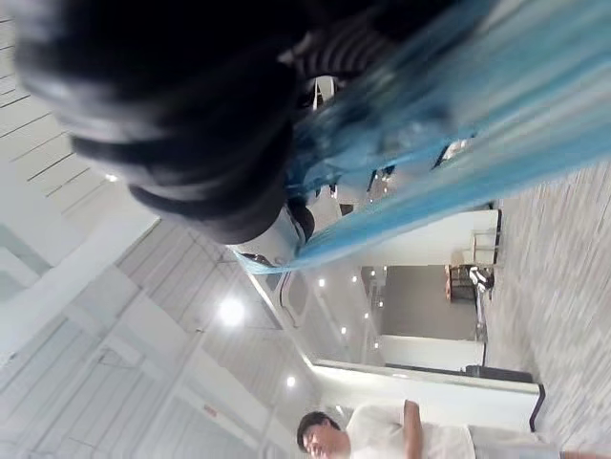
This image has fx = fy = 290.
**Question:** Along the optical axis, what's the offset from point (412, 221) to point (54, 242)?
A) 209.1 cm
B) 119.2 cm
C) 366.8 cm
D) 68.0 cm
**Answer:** A

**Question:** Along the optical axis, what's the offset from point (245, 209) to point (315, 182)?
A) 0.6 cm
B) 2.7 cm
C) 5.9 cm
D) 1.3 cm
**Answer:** B

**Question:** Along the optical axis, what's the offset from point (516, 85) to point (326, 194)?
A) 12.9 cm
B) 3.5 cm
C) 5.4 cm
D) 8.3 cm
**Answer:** B

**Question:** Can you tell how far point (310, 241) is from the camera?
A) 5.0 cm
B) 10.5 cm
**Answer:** B

